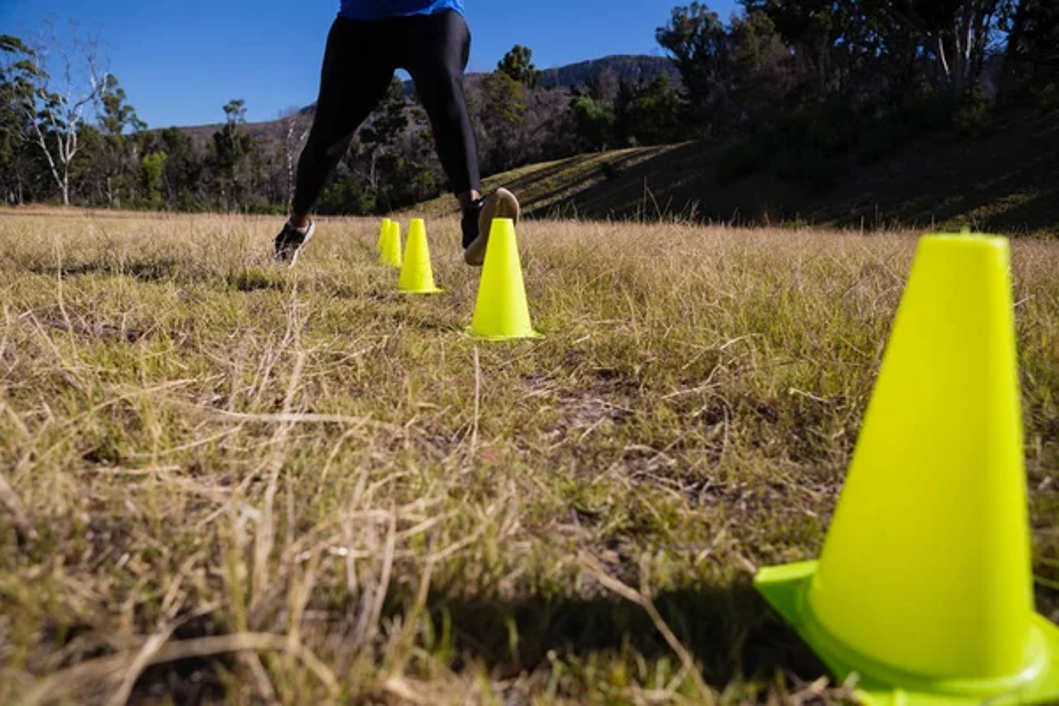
How long is the large yellow traffic cone located at (502, 290) (centimeters)? Answer in a sentence. I make the large yellow traffic cone located at (502, 290) about 23 cm.
what is distance of the shoe sole located at (486, 217) to the camera
(in centimeters) Tell me briefly. 162 cm.
